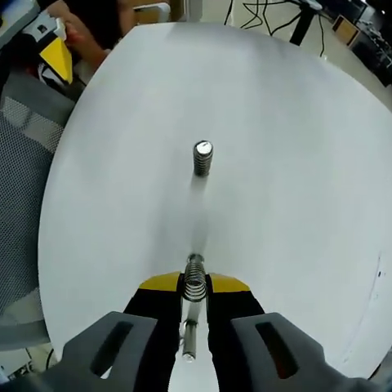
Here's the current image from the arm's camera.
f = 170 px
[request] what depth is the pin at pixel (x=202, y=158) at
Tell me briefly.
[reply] It's roughly 13.0 centimeters from the lens.
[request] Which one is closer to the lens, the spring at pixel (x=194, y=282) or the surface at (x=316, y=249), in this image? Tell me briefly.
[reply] That would be the spring at pixel (x=194, y=282).
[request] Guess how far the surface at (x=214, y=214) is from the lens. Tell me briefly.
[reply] Looks like 17.4 centimeters.
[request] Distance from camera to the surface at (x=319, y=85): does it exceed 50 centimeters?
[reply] no
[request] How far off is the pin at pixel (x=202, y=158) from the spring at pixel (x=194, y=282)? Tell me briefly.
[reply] The distance is about 9.0 centimeters.
